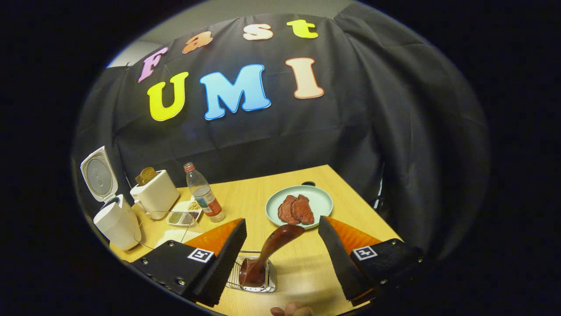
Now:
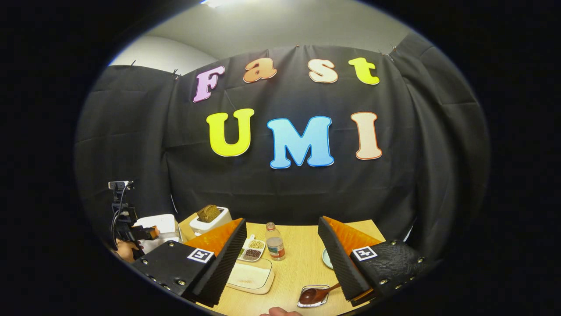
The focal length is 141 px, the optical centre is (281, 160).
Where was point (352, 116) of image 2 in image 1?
[287, 62]
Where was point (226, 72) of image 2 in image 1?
[169, 50]
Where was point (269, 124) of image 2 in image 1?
[201, 80]
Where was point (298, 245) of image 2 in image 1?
[241, 201]
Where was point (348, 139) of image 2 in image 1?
[284, 82]
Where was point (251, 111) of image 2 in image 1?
[186, 74]
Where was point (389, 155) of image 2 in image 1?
[333, 93]
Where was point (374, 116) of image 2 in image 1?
[311, 60]
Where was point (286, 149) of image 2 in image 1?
[219, 99]
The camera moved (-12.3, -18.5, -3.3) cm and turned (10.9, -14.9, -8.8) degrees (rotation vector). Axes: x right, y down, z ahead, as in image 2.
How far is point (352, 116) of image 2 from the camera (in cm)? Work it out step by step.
Match in image 1: (287, 62)
Lens distortion: too large to triangulate
Depth ≈ 67.3 cm
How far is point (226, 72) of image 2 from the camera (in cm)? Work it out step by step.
Match in image 1: (169, 50)
Lens distortion: too large to triangulate
Depth ≈ 76.4 cm
